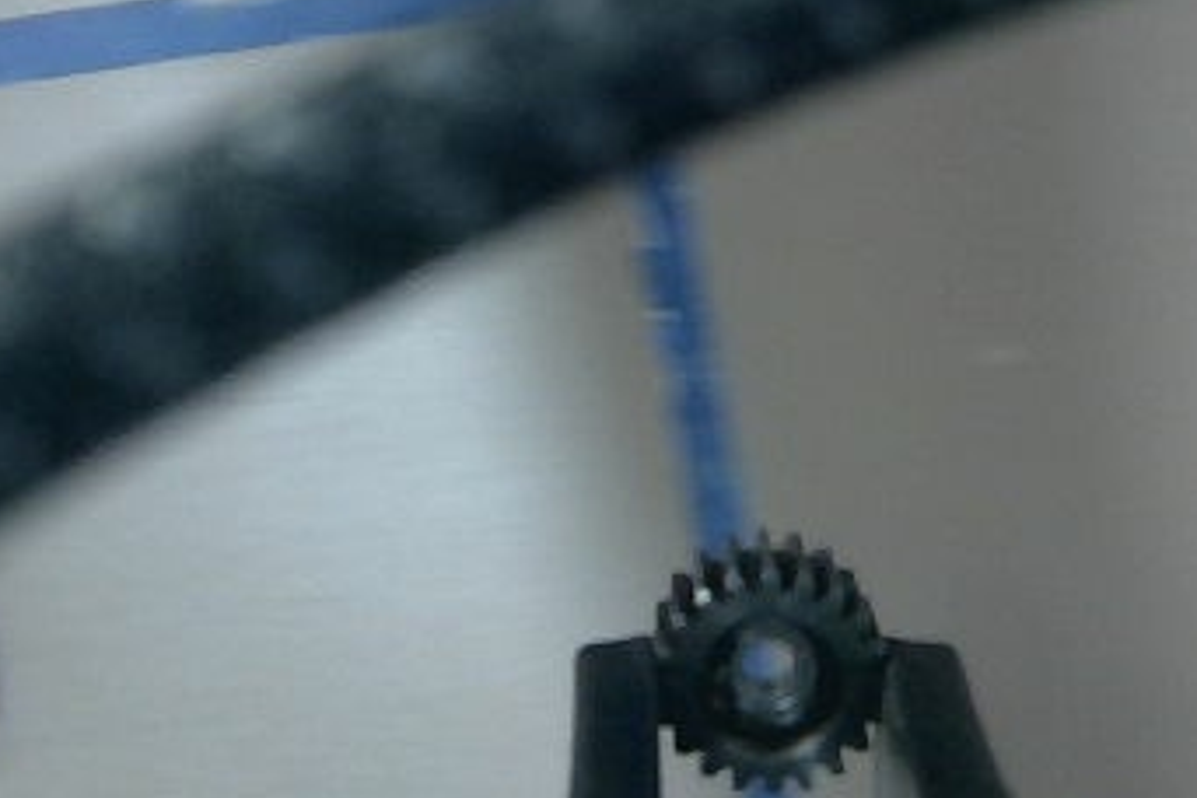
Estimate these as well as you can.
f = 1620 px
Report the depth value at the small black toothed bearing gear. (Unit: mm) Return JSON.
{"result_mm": 150}
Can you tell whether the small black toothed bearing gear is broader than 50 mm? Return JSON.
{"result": false}
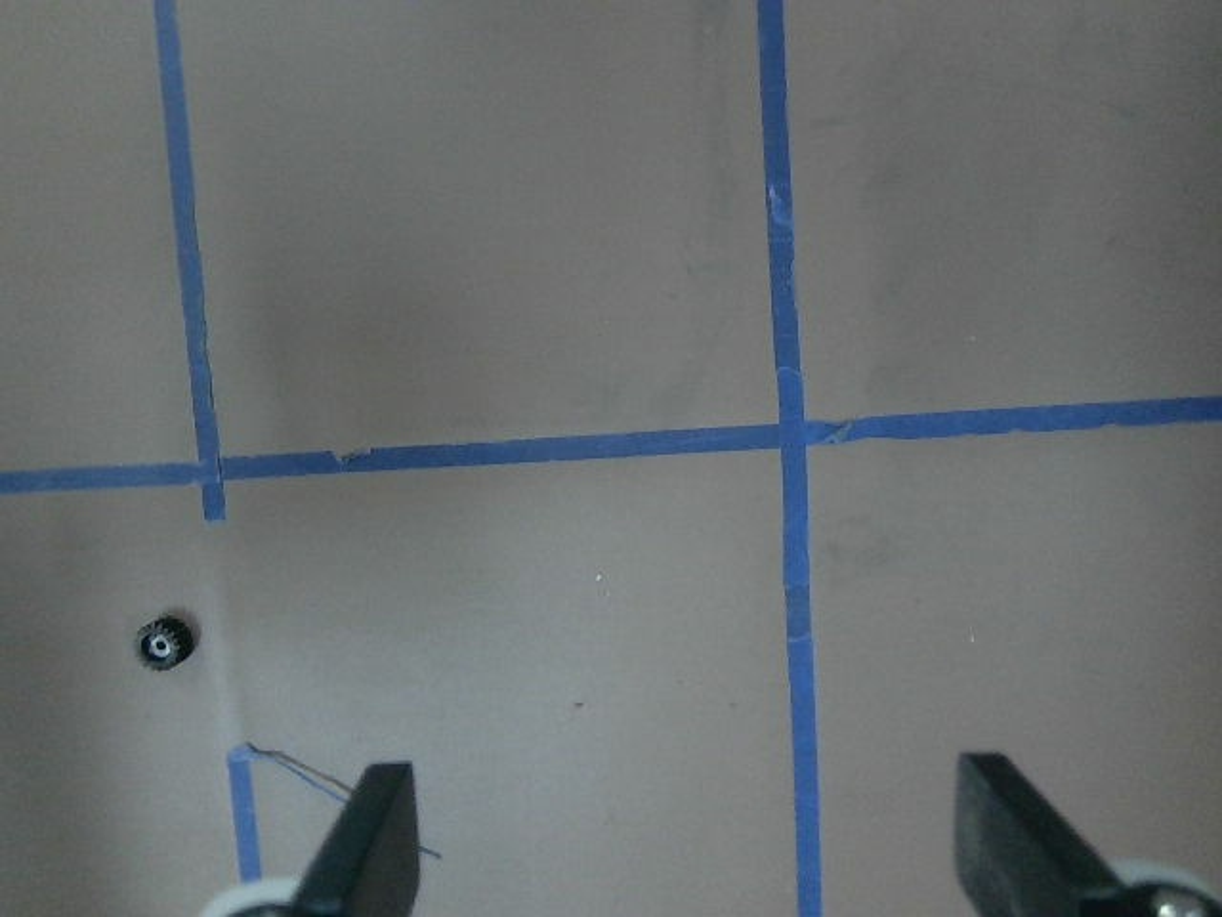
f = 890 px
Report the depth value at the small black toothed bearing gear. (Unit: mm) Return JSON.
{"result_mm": 384}
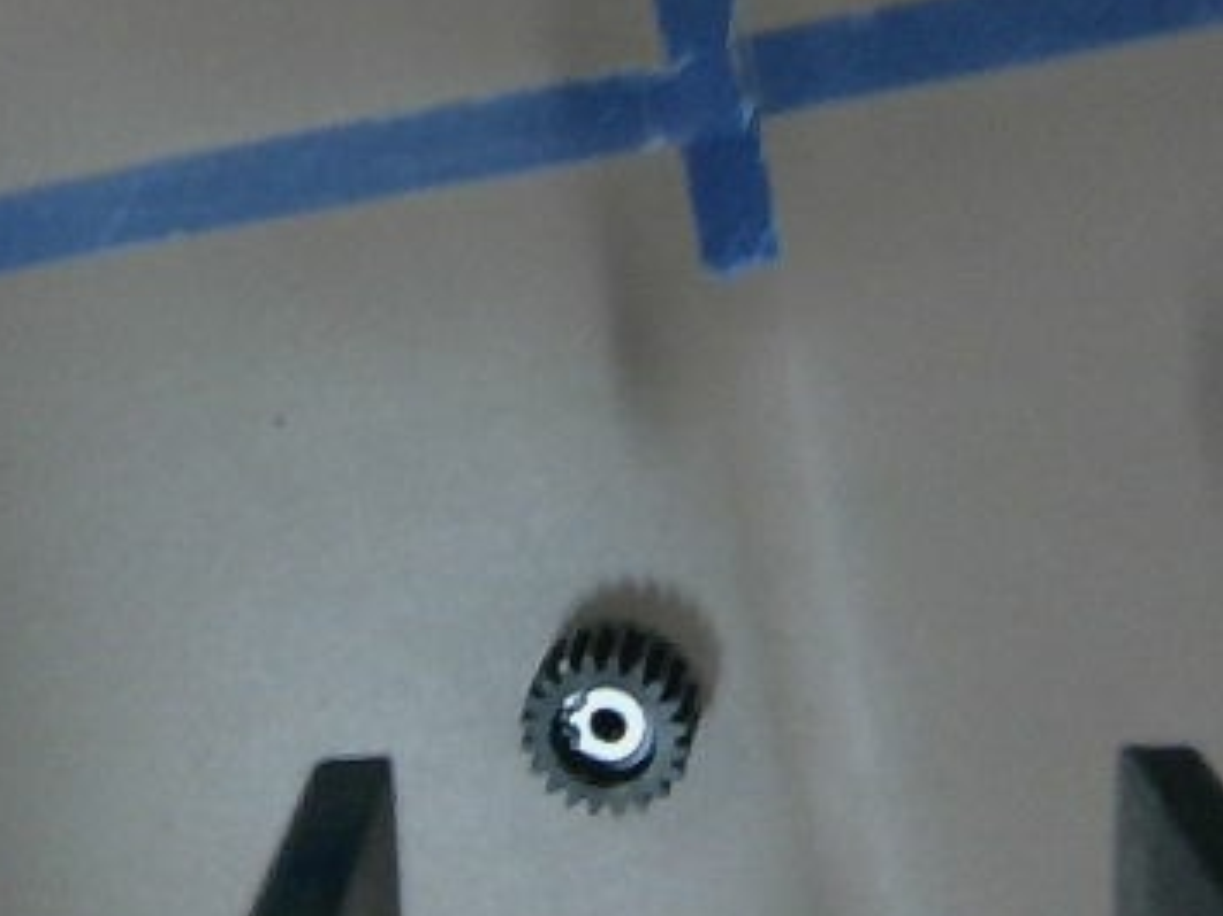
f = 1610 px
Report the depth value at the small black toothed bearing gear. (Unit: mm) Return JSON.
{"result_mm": 201}
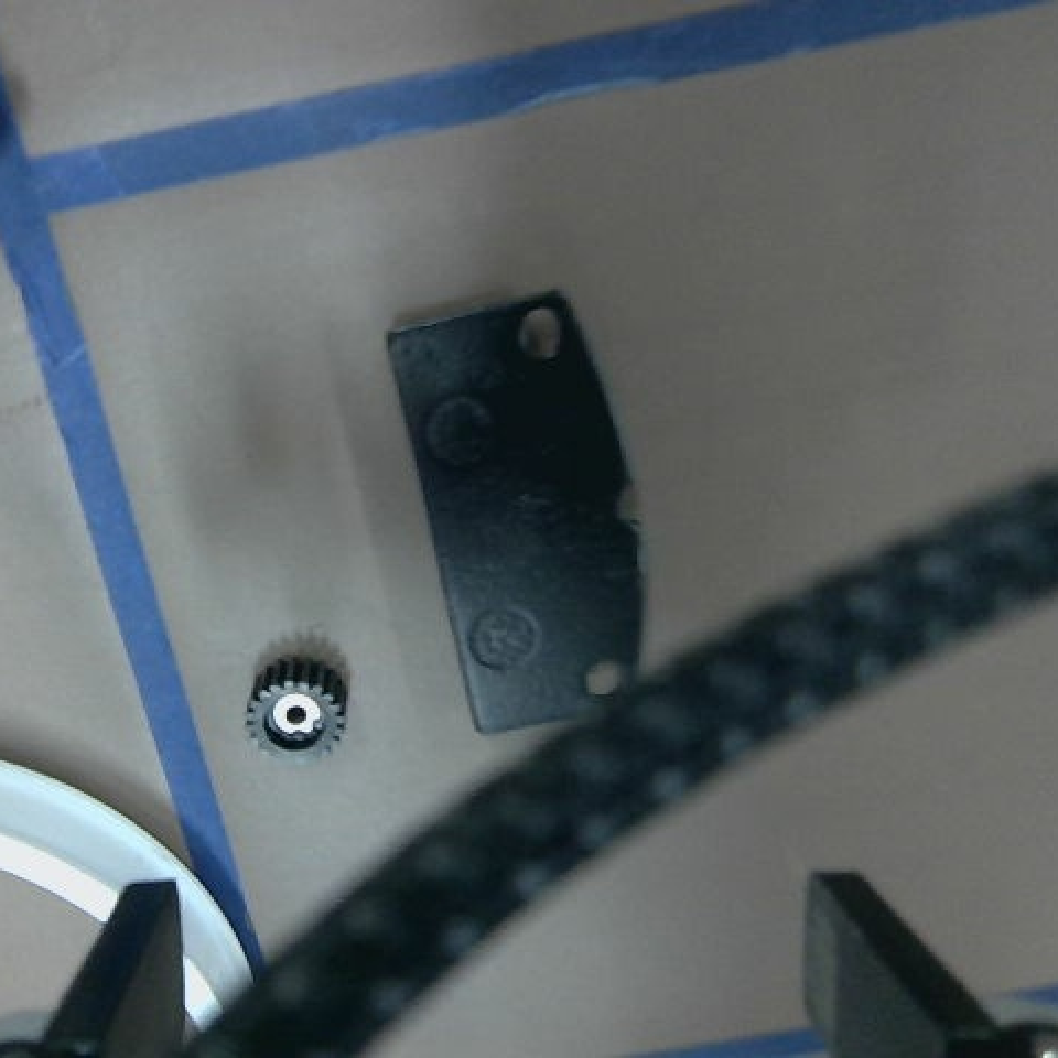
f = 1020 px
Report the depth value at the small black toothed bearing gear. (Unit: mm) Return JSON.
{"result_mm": 222}
